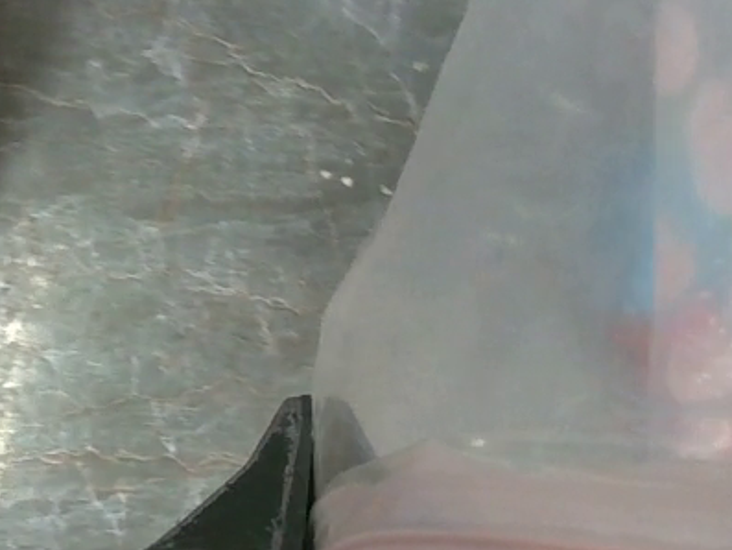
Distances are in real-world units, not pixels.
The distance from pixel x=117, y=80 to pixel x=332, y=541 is 20.2 cm.
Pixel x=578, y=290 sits 27.3 cm from the camera.
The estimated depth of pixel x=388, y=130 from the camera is 26.6 cm.
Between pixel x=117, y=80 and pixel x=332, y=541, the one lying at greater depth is pixel x=117, y=80.
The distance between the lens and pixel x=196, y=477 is 25.7 cm.
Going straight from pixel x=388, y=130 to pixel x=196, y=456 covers 12.4 cm.
